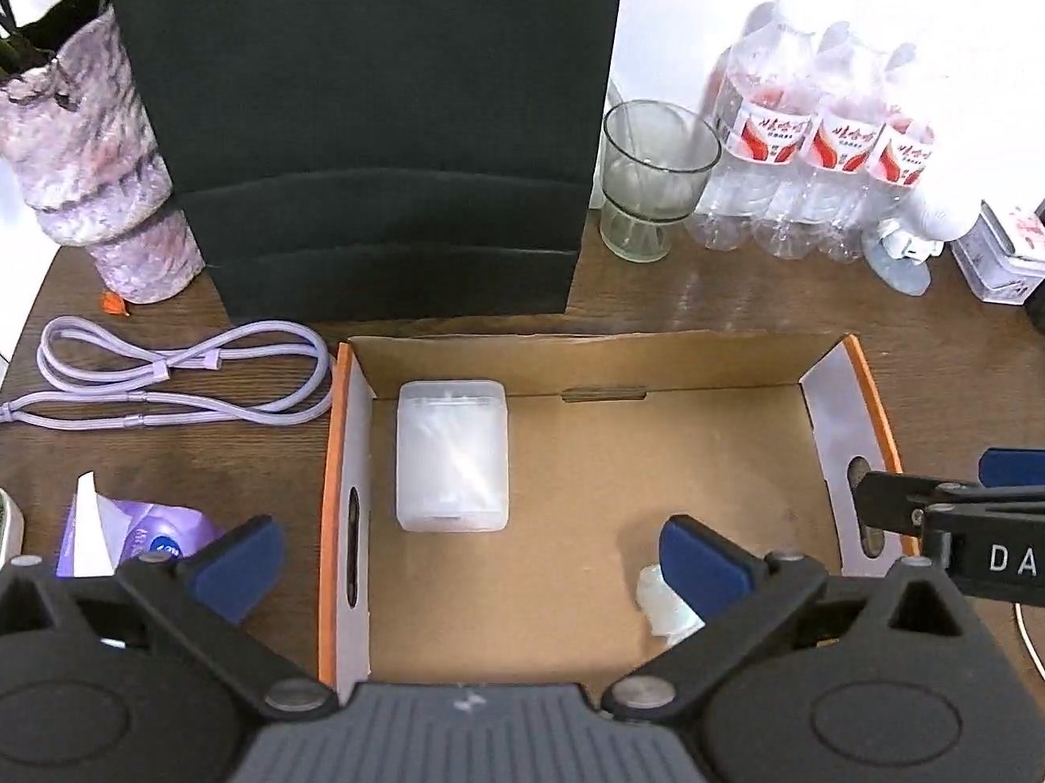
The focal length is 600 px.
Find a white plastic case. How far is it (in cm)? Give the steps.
Position in the image: (452, 455)
Edge pixels: (451, 381), (451, 532)
Span in pixels = 532 - 381 = 151 px
Real span ~ 8.9 cm
Depth = focal length * real span / span in pixels = 600 * 8.9 / 151 = 35.4 cm
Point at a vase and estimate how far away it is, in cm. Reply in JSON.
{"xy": [94, 177], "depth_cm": 30.8}
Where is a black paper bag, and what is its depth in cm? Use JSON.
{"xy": [380, 82], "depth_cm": 27.5}
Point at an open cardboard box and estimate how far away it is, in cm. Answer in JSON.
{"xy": [334, 479], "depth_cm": 29.1}
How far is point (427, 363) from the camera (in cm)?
35.9
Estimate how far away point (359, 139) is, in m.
0.30
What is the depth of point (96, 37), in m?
0.25
